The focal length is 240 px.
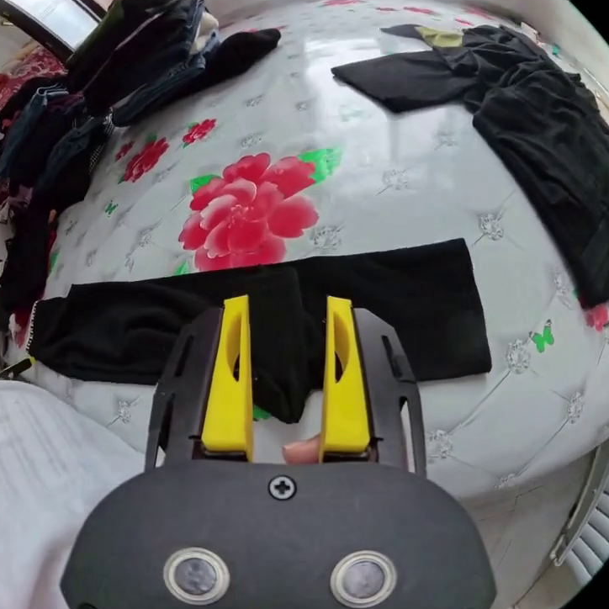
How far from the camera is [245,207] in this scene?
0.322m

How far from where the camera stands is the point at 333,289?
0.263 metres

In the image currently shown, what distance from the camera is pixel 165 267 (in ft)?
1.091

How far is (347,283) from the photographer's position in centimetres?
26.1

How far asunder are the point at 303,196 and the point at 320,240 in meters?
0.074

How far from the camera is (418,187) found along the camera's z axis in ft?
0.894

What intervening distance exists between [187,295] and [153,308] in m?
0.066

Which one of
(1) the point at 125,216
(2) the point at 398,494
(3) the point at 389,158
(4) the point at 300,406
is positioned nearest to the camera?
(2) the point at 398,494

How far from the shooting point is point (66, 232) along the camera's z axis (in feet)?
1.635

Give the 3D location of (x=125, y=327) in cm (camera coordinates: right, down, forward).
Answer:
(-28.2, 3.8, 30.5)

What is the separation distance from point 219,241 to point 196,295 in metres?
0.085

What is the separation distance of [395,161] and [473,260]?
0.169 meters

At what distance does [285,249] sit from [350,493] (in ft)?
0.893

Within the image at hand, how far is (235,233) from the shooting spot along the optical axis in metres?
0.314

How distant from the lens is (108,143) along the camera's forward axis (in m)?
0.589

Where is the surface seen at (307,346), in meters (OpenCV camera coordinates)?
(0.004, 0.045, 0.250)

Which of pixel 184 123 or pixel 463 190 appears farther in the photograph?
pixel 184 123

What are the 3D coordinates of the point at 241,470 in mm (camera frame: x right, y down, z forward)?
(-13, 39, 46)

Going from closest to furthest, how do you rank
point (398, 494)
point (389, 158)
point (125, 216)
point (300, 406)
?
point (398, 494) → point (300, 406) → point (389, 158) → point (125, 216)

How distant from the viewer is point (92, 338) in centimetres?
31.9

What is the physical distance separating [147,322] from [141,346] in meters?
0.037

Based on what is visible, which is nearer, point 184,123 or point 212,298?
point 212,298
